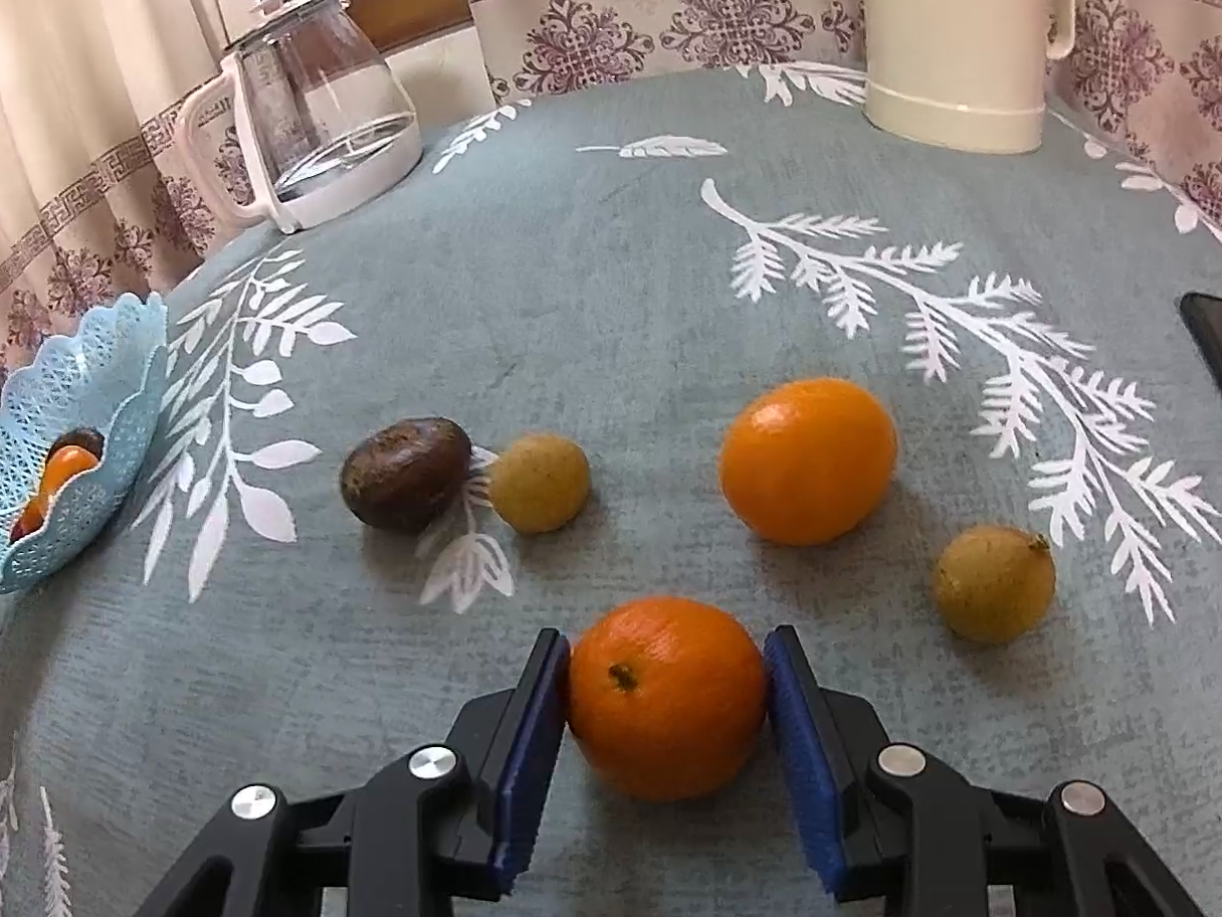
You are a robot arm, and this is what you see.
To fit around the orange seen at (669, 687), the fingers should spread 3.4 centimeters.
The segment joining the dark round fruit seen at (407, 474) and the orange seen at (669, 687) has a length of 10.6 centimeters.
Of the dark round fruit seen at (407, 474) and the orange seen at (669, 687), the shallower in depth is the orange.
